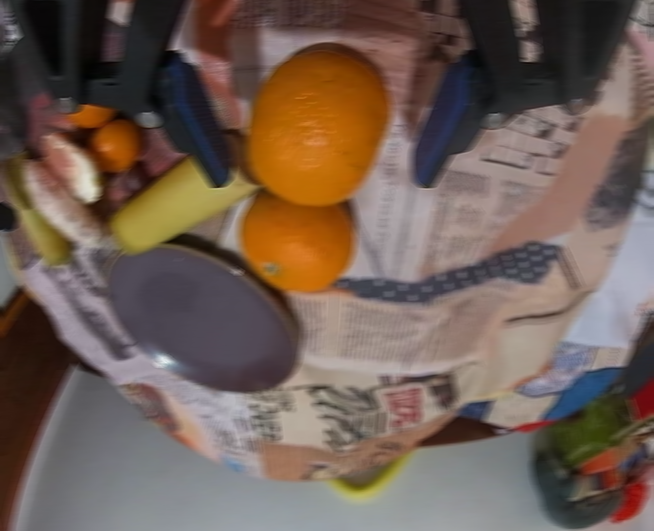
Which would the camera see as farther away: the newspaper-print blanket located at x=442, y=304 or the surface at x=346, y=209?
the newspaper-print blanket located at x=442, y=304
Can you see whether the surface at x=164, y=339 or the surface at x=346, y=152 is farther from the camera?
the surface at x=164, y=339
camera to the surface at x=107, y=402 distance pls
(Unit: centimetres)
156.3 cm
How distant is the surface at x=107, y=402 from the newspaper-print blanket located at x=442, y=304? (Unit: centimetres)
226.5 cm
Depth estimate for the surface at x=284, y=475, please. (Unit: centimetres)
55.8 cm
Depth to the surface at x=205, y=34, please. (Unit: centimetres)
11.0 cm
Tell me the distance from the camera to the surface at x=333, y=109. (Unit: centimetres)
9.2 cm
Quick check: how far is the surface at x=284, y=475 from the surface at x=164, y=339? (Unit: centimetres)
47.7 cm
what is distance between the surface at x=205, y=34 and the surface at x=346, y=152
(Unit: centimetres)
9.8 cm
